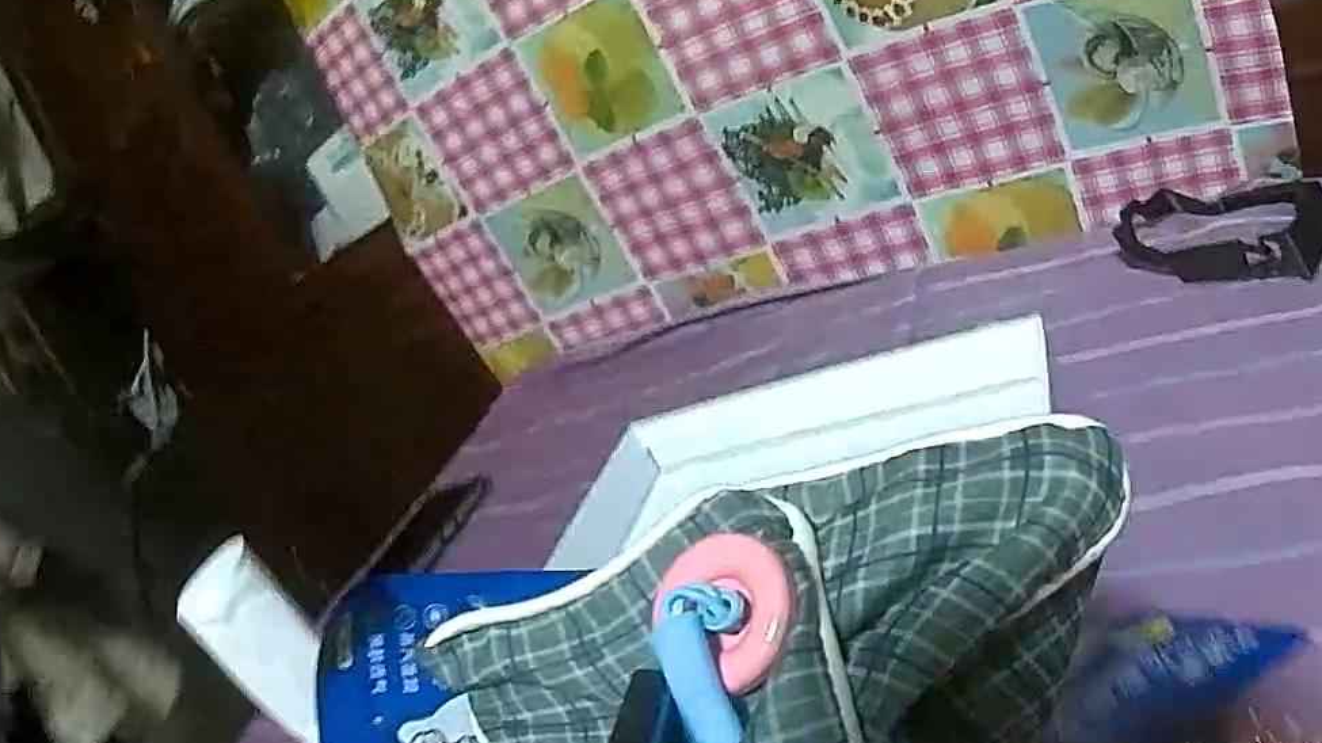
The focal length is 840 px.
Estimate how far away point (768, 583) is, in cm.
10.9
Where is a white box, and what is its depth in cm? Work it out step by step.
Position in the image: (974, 378)
Edges: (580, 505), (1044, 350)
Size in the image = √((1044 - 580)² + (505 - 350)²) = 489 px
Real size ≈ 27.9 cm
Distance from the camera = focal length · real size / size in the image = 840 · 27.9 / 489 = 47.9 cm
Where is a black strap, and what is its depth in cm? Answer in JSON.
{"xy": [1291, 250], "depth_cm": 39.4}
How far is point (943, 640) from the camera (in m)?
0.11
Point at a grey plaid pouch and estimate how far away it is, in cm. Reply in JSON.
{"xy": [944, 567], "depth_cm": 11.4}
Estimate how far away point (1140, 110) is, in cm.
49.4
